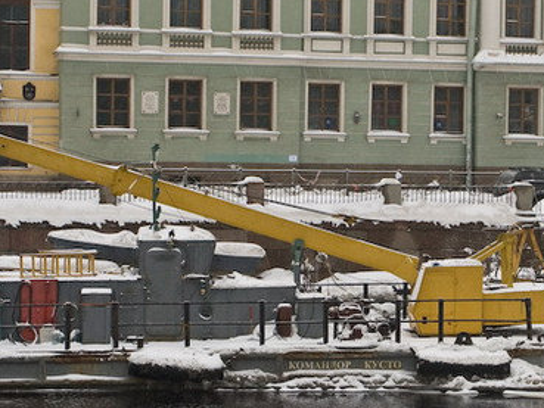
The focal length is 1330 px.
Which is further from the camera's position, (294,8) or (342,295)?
(294,8)

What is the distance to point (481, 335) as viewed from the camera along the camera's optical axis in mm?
24764

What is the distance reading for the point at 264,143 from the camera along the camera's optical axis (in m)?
45.0

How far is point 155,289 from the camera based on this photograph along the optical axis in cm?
2449

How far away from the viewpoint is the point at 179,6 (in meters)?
44.8

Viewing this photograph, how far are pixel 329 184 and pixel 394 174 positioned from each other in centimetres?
302

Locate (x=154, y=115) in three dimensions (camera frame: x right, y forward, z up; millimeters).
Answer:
(-3900, 44549, 2932)

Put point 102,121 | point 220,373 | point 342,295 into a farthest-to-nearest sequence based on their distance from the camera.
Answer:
point 102,121 > point 342,295 > point 220,373

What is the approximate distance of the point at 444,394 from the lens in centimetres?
2351

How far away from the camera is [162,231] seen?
2513 cm

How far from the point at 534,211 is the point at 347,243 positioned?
14.2 meters

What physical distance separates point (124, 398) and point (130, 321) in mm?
2031

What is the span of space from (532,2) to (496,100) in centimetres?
383

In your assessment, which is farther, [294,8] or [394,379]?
[294,8]

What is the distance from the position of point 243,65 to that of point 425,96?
21.0 feet

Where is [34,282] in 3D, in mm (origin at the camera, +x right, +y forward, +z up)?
(-4257, 24253, -1405)

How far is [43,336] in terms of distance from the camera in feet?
79.9

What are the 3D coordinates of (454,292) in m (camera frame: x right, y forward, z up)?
(3.40, 24.64, -1.65)

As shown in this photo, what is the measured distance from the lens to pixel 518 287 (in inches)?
992

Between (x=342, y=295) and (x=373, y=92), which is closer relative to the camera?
(x=342, y=295)

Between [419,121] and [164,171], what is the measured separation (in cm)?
928

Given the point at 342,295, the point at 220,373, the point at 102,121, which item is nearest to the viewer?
the point at 220,373

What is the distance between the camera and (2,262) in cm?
2594
